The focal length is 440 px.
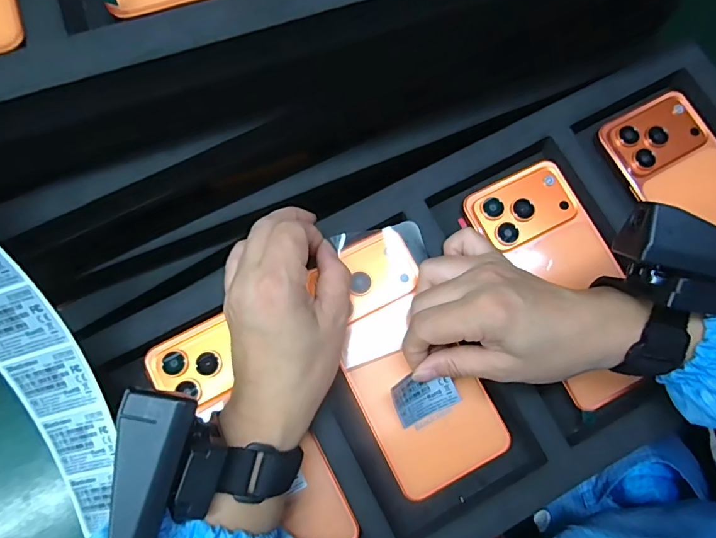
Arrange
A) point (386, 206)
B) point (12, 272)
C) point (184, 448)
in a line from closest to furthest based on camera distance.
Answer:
point (184, 448)
point (12, 272)
point (386, 206)

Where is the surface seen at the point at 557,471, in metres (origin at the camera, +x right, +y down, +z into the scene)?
(0.120, 0.122, 0.249)

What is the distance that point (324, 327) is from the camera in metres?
0.240

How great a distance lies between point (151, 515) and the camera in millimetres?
186

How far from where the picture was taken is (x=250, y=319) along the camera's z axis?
229mm

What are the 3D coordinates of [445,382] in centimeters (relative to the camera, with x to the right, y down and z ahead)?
(5.6, 7.2, 26.8)

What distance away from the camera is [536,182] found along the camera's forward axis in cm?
30.7

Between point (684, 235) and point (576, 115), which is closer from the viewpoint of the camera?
point (684, 235)

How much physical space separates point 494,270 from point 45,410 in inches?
10.20

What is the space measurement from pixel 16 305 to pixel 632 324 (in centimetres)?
31.6

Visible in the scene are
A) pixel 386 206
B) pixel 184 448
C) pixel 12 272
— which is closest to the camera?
pixel 184 448

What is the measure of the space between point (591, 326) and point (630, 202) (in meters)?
0.125

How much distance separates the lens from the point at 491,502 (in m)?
0.249

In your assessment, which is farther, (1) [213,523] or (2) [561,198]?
(2) [561,198]

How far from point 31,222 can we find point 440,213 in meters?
0.235

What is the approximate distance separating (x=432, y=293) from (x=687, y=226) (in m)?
0.132

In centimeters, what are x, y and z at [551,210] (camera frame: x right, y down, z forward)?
(13.6, -4.0, 30.1)

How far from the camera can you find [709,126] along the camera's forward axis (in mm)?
310

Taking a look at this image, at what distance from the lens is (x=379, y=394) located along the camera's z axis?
0.277m

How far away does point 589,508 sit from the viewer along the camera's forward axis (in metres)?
0.359

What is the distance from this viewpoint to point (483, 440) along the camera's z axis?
27.0 centimetres

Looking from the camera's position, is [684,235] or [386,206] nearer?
[684,235]

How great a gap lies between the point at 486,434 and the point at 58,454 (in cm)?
25.1
